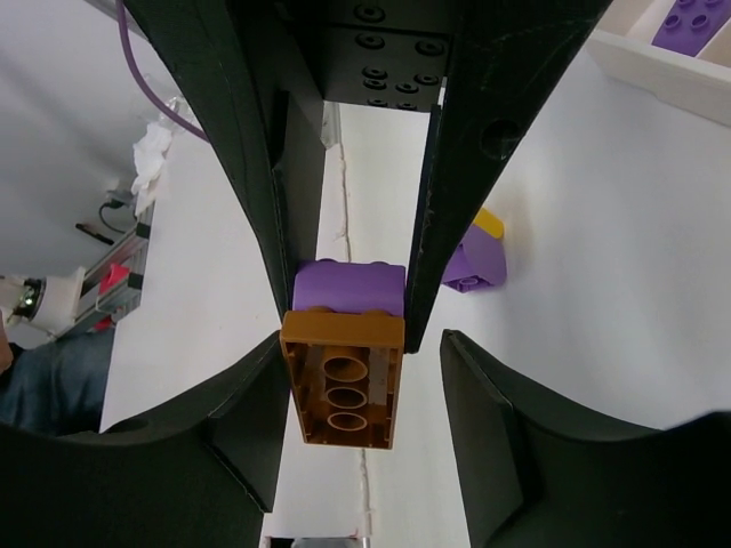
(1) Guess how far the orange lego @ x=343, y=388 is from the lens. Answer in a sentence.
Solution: The orange lego @ x=343, y=388 has a depth from the camera of 13.0 cm.
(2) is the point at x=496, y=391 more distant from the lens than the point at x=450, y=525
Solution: No.
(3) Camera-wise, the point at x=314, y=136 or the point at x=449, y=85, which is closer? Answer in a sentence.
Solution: Comparing the point at x=314, y=136 with the point at x=449, y=85, the nearer to the camera is the point at x=449, y=85.
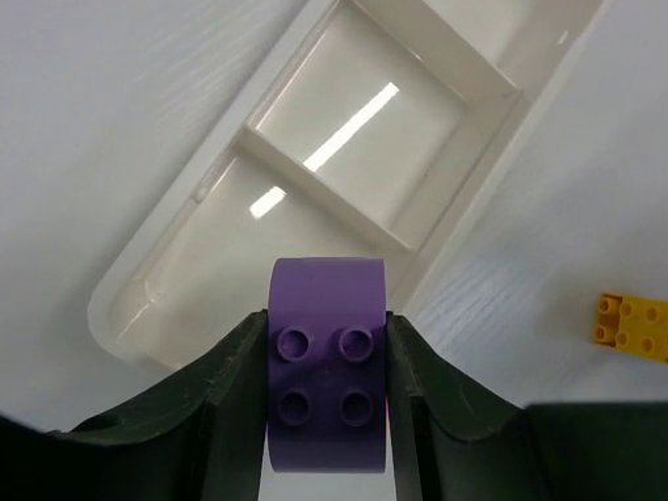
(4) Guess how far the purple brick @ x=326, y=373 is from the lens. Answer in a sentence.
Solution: The purple brick @ x=326, y=373 has a depth from the camera of 13.4 cm.
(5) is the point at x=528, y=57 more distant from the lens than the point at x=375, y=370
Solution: Yes.
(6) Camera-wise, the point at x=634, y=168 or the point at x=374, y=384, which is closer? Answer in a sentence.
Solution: Comparing the point at x=634, y=168 with the point at x=374, y=384, the nearer to the camera is the point at x=374, y=384.
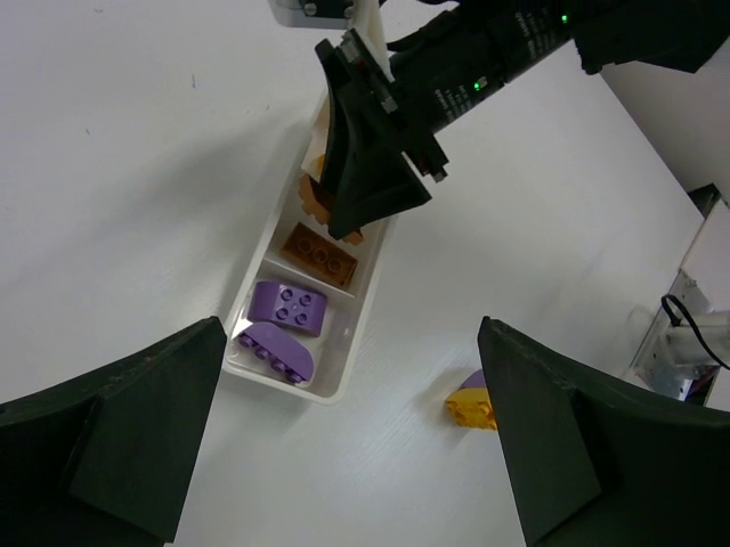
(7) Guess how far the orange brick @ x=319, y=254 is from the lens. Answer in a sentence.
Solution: The orange brick @ x=319, y=254 has a depth from the camera of 39.6 cm.
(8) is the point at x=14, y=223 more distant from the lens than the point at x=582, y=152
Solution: No.
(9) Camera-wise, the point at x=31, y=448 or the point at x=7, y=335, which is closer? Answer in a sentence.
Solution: Comparing the point at x=31, y=448 with the point at x=7, y=335, the nearer to the camera is the point at x=31, y=448.
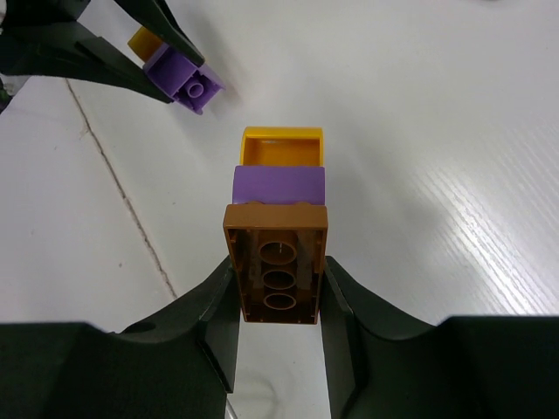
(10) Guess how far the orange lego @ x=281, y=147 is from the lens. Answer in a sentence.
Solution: The orange lego @ x=281, y=147 has a depth from the camera of 14.0 cm.
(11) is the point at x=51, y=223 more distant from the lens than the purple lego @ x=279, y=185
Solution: Yes.
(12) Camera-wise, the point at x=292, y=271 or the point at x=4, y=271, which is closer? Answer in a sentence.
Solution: Comparing the point at x=292, y=271 with the point at x=4, y=271, the nearer to the camera is the point at x=292, y=271.
